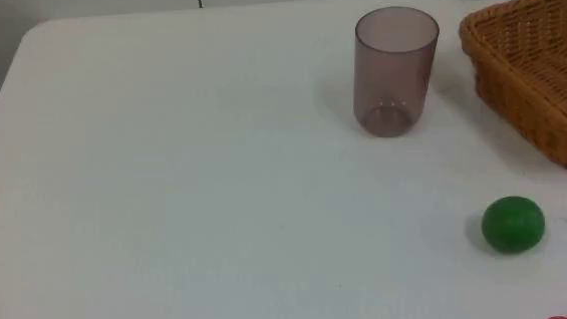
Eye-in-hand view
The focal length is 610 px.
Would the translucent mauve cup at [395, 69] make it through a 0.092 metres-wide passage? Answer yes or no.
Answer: Yes
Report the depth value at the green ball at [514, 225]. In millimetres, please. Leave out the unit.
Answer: 453
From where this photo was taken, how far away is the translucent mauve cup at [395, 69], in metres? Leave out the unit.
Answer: 0.515
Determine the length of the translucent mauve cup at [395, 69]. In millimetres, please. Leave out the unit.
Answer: 113
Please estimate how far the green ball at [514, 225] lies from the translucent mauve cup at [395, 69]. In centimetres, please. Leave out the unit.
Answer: 16.1
